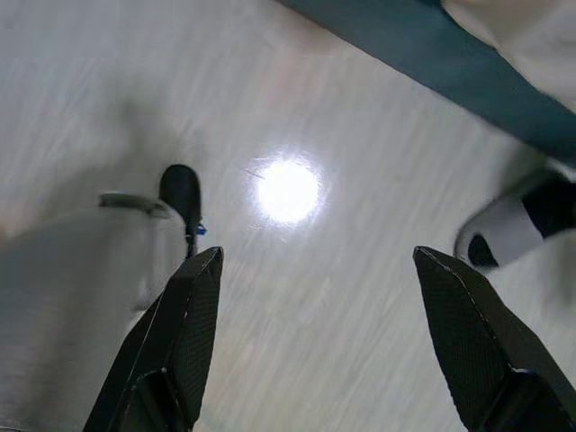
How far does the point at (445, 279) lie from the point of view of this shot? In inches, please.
Roughly 3.6 in
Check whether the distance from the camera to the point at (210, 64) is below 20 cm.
No
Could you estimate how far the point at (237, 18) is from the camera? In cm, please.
Roughly 55.0 cm
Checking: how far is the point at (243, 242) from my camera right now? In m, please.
Roughly 0.621 m
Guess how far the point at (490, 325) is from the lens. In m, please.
Roughly 0.073 m
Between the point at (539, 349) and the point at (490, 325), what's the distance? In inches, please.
Roughly 0.3 in
